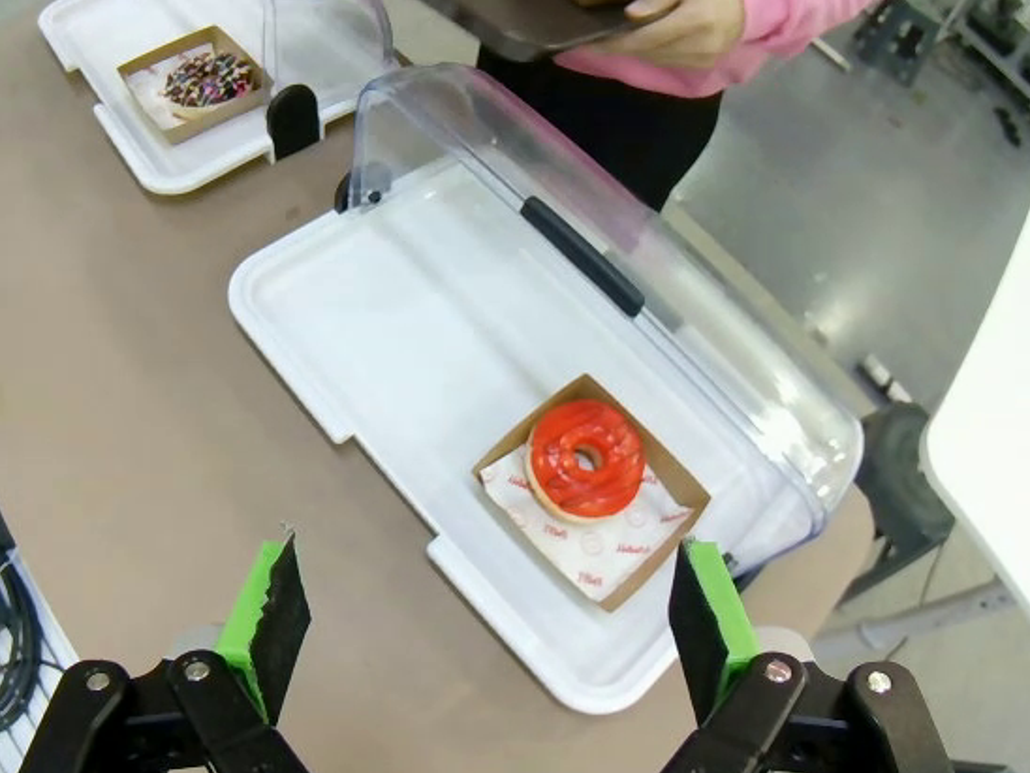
How broad is the donut located at (589, 429)? Use centimeters. Reply in plain English. Answer: I'd say 9.0 centimeters.
what depth is the donut located at (589, 429) at
Use centimeters. Reply in plain English. Answer: It's about 50.3 centimeters away.
